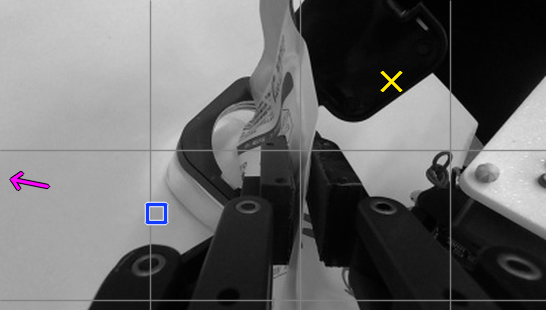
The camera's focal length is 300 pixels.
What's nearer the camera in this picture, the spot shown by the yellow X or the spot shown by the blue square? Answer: spot shown by the yellow X
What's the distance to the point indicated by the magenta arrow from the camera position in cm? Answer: 18.1
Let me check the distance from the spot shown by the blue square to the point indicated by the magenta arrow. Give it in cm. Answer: 8.9
